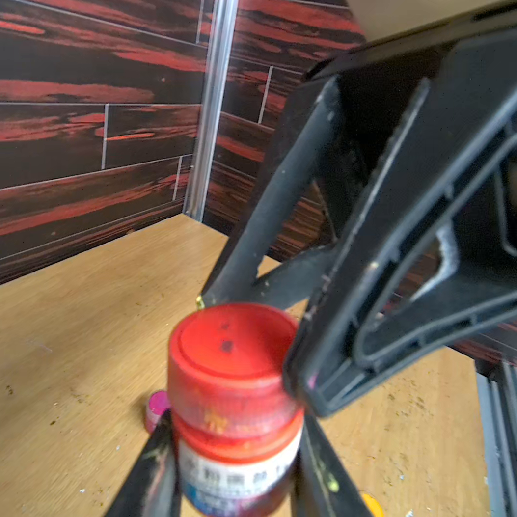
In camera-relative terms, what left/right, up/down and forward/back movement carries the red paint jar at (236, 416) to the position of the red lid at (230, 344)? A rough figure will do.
1 mm to the left / 10 mm up / 9 mm forward.
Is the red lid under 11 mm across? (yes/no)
No.
